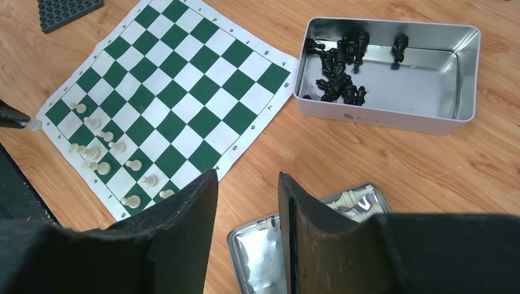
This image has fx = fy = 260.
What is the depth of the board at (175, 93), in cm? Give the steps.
Physical span ≈ 33.3 cm
Endpoints: (90, 187), (237, 26)
Apparent span = √((237 - 90)² + (187 - 26)²) = 218 px
Distance = focal length × physical span / apparent span = 260 × 33.3 / 218 = 39.7 cm
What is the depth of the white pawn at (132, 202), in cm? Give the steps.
Physical span ≈ 2.6 cm
Endpoints: (121, 202), (140, 202)
Apparent span = 140 - 121 = 19 px
Distance = focal length × physical span / apparent span = 260 × 2.6 / 19 = 35.6 cm
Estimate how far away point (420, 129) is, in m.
0.31
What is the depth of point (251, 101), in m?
0.37
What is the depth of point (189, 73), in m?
0.41
